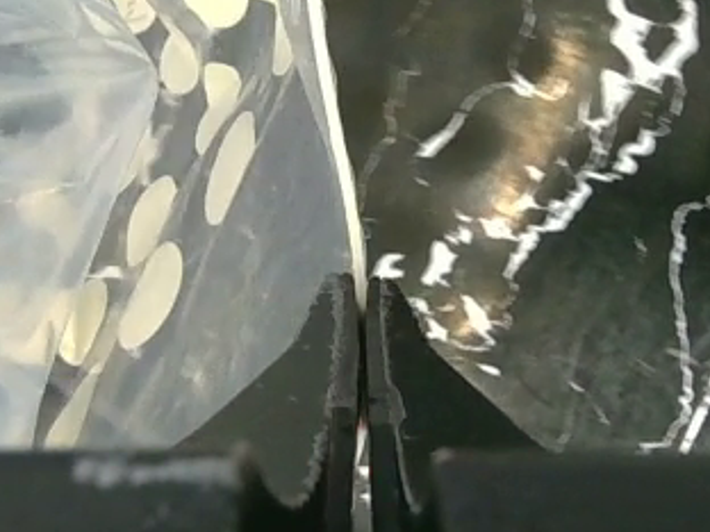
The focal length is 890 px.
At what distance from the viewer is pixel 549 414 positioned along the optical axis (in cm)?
26.9

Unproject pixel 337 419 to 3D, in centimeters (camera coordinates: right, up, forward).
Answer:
(-0.2, -1.5, 9.0)

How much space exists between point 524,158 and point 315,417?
0.609ft

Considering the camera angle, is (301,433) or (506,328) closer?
(301,433)

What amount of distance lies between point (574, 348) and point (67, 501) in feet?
0.788

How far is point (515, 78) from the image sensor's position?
0.847ft

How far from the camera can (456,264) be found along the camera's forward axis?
0.909 feet

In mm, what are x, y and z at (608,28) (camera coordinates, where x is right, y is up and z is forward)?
(71, 66, 242)

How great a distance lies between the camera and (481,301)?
27.5cm

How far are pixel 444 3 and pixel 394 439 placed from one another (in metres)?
0.207

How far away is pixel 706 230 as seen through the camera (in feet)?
0.780

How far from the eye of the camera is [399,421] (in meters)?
0.088

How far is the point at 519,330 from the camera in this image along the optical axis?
27.0cm

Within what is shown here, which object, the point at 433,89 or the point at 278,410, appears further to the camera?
the point at 433,89

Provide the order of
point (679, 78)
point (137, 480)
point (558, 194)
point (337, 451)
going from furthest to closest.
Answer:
point (558, 194) → point (679, 78) → point (337, 451) → point (137, 480)

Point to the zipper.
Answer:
(324,39)

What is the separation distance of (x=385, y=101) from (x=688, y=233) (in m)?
0.101

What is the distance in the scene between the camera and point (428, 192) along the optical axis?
0.914ft
